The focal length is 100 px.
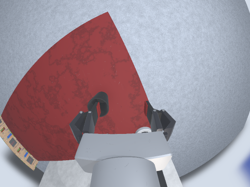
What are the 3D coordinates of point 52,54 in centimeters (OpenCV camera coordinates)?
(-31.0, -16.7, 32.4)

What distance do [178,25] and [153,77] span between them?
71.8 cm

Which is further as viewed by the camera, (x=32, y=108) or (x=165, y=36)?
(x=165, y=36)

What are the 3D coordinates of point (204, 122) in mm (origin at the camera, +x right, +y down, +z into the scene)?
(1531, 557, 1439)

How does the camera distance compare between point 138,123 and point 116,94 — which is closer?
point 116,94

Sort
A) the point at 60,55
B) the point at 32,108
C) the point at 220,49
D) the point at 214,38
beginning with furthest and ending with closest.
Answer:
1. the point at 220,49
2. the point at 214,38
3. the point at 32,108
4. the point at 60,55

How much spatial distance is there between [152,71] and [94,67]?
815 mm

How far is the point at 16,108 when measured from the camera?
40.3 centimetres

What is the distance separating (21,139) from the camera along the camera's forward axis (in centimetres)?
52.5

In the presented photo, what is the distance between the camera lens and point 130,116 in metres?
0.452

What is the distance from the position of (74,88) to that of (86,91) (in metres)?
0.058

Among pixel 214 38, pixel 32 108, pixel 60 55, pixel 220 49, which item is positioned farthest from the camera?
pixel 220 49

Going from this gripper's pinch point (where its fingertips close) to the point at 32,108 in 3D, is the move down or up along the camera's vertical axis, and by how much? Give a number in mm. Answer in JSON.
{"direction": "down", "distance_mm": 63}

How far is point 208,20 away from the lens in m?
0.787

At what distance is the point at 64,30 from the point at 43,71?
2.673 ft

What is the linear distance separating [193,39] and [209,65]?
472 mm

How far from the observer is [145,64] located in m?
1.019

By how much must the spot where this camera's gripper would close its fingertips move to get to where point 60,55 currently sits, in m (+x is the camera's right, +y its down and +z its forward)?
(-0.257, -0.183, 0.142)

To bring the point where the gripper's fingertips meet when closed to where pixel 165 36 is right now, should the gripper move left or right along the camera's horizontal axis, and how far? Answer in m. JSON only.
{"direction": "right", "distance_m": 0.450}

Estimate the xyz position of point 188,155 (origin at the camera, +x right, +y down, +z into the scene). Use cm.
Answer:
(163.1, 159.3, 185.2)

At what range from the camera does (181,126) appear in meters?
1.395

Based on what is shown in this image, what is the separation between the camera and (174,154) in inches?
67.66

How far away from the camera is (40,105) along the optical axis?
407mm

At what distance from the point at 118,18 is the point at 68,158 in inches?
53.08

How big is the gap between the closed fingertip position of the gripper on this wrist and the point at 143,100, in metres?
0.252

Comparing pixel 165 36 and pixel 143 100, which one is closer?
pixel 143 100

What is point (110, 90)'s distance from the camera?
1.314ft
